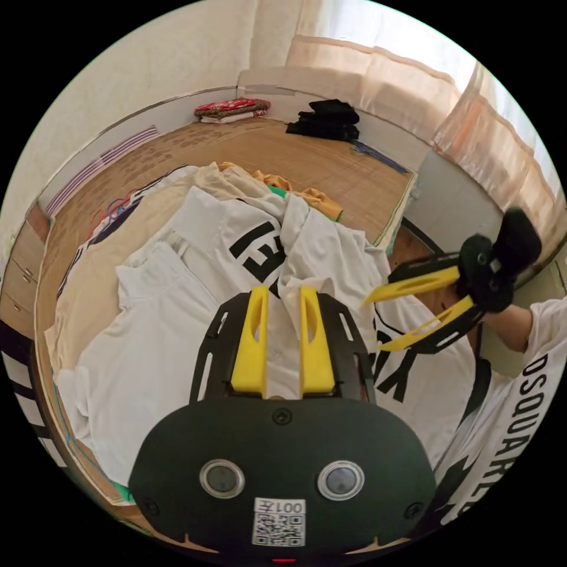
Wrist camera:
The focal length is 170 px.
[request] Depth to the point at 356,253, please. (Unit: centimetres) Answer in JSON.
[reply] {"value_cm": 24.0}
[request] the depth at the point at 400,197? (Unit: centimetres) Answer in JSON.
[reply] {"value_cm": 50.8}
[request] How far off is the point at 257,233 from the point at 384,317? (Unit: centimetres) Answer in JSON.
[reply] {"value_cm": 23.7}
[request] Distance between the point at 231,160 and the point at 271,214 please
(Unit: centimetres) Answer in JSON.
[reply] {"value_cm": 50.1}
[request] quick q: the point at 384,317 under 38cm from the cam? Answer in JSON.
[reply] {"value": true}
